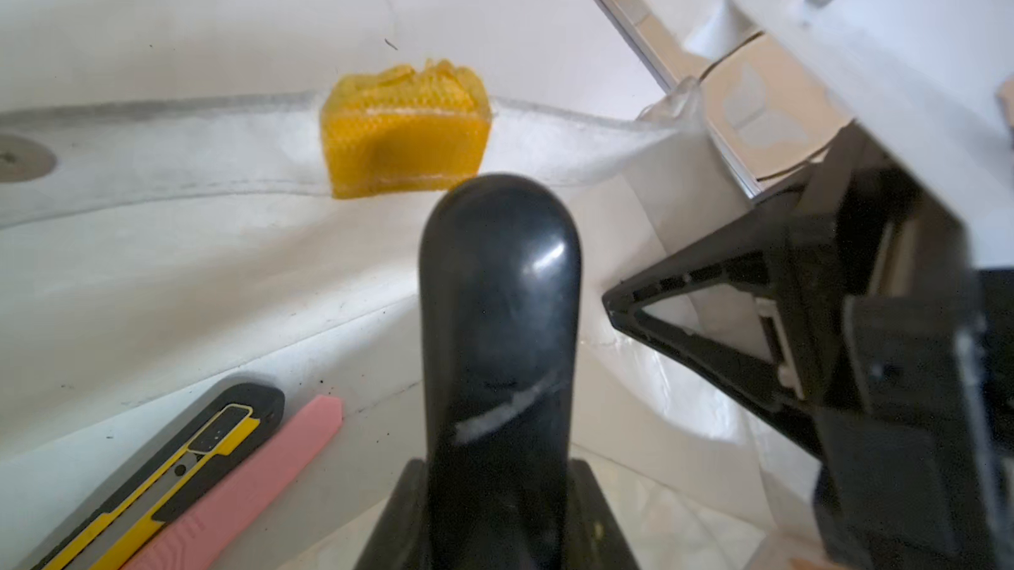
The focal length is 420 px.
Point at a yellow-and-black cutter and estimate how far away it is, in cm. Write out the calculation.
Position in the image: (236, 424)
Edge pixels: (119, 487), (157, 529)
Size in pixels = √((157 - 119)² + (529 - 487)²) = 57 px
Actual size ≈ 3.1 cm
Depth = focal length · actual size / size in pixels = 420 · 3.1 / 57 = 22.8 cm
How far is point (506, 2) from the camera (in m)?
0.41
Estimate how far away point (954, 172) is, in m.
0.07
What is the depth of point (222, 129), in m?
0.09
